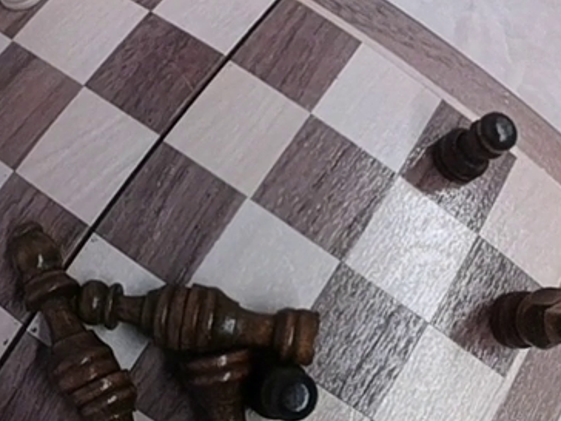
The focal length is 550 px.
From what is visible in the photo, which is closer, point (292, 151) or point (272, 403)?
point (272, 403)

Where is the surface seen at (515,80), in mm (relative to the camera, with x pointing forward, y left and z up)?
(200, -93, 53)

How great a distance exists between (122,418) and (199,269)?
4.2 centimetres

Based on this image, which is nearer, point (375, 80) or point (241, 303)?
point (241, 303)

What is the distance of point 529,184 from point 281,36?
3.50 inches

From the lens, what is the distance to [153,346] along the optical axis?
0.429ft

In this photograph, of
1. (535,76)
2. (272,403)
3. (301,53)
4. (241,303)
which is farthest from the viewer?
(535,76)

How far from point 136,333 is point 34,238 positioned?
35mm

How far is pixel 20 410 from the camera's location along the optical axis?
12.1 cm

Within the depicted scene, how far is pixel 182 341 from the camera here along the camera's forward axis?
0.388 feet

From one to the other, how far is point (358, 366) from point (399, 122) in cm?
7.1

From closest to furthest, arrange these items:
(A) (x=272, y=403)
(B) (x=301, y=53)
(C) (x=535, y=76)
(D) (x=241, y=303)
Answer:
(A) (x=272, y=403) → (D) (x=241, y=303) → (B) (x=301, y=53) → (C) (x=535, y=76)

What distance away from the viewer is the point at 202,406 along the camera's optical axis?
0.393ft

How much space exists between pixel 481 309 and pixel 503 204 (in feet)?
0.11

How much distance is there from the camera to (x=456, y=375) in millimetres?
142

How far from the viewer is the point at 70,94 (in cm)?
14.3

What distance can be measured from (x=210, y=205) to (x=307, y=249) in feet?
0.09

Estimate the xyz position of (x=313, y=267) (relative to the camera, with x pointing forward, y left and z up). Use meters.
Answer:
(0.142, -0.009, -0.015)

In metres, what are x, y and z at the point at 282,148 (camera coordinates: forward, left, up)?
(0.149, -0.001, 0.017)

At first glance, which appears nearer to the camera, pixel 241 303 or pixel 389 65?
pixel 241 303

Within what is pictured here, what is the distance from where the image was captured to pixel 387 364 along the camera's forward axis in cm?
14.0

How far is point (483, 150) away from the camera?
0.14 metres

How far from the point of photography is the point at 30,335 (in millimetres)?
126
